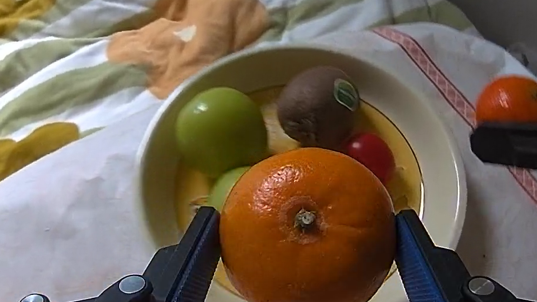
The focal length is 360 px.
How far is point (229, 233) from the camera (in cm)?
10.1
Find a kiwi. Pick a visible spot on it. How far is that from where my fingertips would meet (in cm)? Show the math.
Where the fingertips would meet: at (307, 217), depth ~ 13.1 cm
Kiwi: at (317, 104), depth ~ 21.6 cm
Ahead = object depth - fingertip depth = 21.6 - 13.1 = 8.5 cm
Right of the fingertips ~ 0.6 cm
Down from the fingertips ~ -4.6 cm
Total distance = sqrt(ahead**2 + right**2 + down**2) = sqrt(8.5**2 + 0.6**2 + (-4.6)**2) = 9.7 cm
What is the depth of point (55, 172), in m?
0.231
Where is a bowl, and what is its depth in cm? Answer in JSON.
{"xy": [266, 66], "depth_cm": 26.2}
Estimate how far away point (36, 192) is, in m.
0.216
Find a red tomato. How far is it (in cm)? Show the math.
Pixel: (363, 146)
Edge pixels: (352, 137), (393, 170)
Apparent size = sqrt((393 - 352)**2 + (170 - 137)**2) = 53 px
Actual size ~ 3.3 cm
Depth = focal length * actual size / apparent size = 360 * 3.3 / 53 = 22.4 cm
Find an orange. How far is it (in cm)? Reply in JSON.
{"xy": [308, 221], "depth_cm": 9.5}
